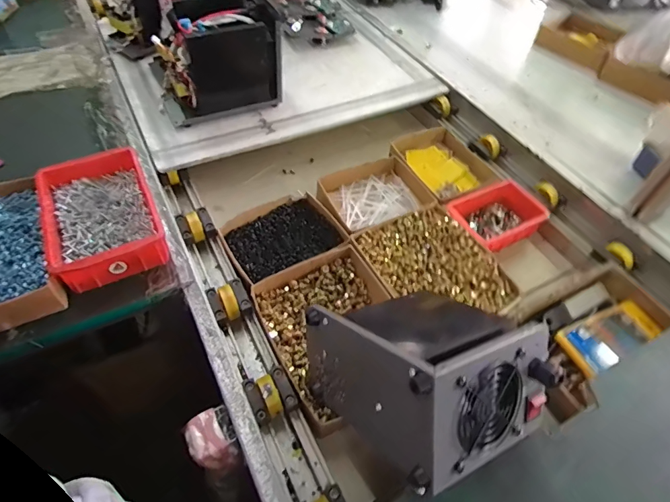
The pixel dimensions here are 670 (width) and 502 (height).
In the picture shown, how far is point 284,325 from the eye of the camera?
580mm

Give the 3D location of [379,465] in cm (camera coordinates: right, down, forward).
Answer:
(5.3, 25.9, 52.2)

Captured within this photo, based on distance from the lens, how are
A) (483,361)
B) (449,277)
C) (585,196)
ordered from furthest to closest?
1. (585,196)
2. (449,277)
3. (483,361)

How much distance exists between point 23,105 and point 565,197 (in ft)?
3.349

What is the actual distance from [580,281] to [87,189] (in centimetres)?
72.5

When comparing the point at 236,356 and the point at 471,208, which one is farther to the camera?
the point at 471,208

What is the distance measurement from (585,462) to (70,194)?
2.326 ft

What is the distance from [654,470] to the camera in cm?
42.5

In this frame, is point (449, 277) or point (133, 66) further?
point (133, 66)

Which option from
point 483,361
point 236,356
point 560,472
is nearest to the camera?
point 483,361

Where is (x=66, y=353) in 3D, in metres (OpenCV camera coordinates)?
(-0.476, 0.182, 0.750)

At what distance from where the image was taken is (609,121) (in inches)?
32.90

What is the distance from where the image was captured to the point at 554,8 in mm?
1180

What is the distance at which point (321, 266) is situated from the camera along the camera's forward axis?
0.629 m

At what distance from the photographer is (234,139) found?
2.474 ft

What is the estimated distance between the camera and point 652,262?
64.8 cm

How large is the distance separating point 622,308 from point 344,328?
40.5cm

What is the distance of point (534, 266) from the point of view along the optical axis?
722mm

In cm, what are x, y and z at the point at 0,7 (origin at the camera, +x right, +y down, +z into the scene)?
(-80.4, -58.5, 100.0)

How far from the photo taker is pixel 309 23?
0.975m

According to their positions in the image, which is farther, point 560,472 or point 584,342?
point 584,342

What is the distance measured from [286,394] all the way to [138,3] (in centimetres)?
84.5

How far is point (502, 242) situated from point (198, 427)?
52.4cm
